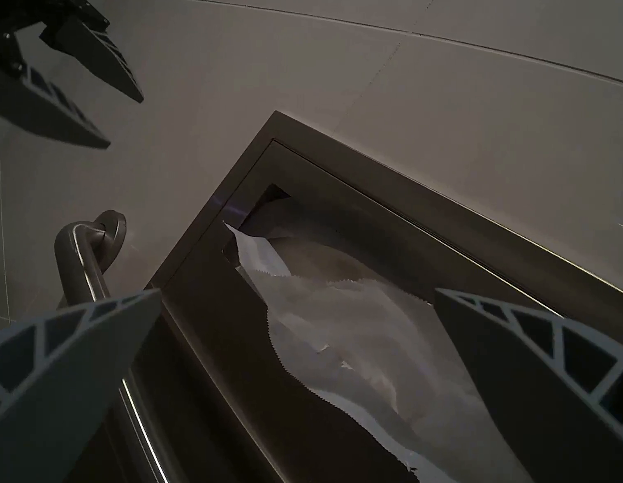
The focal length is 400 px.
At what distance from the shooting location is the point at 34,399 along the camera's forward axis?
0.062 meters

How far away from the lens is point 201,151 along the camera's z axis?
1.446ft

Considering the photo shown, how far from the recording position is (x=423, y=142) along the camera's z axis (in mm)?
286

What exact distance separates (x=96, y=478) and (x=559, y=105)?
47.1cm

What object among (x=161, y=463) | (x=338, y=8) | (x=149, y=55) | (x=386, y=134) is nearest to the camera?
(x=161, y=463)

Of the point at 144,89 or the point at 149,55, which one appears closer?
the point at 144,89

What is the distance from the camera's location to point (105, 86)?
0.719 m

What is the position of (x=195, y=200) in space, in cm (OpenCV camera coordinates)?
(-12.3, -4.1, 41.5)

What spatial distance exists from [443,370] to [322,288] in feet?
0.235

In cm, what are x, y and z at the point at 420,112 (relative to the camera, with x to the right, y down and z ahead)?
(8.4, -9.7, 29.6)

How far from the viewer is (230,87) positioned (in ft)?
1.504

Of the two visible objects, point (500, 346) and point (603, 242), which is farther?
point (603, 242)

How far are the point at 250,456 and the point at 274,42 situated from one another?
41.2 centimetres

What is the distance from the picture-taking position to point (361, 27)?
1.200 feet

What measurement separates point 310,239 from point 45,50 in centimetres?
120.1

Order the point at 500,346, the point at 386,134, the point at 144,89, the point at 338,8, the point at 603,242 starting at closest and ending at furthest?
the point at 500,346
the point at 603,242
the point at 386,134
the point at 338,8
the point at 144,89

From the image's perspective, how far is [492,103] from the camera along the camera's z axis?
0.265 m

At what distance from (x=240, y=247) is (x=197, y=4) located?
0.558m

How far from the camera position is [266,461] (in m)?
0.265

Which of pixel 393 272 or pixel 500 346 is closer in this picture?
pixel 500 346

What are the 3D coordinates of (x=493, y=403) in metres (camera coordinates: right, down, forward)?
(0.040, 0.036, 0.088)

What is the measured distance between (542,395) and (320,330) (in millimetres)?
174

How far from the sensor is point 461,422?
7.99 inches
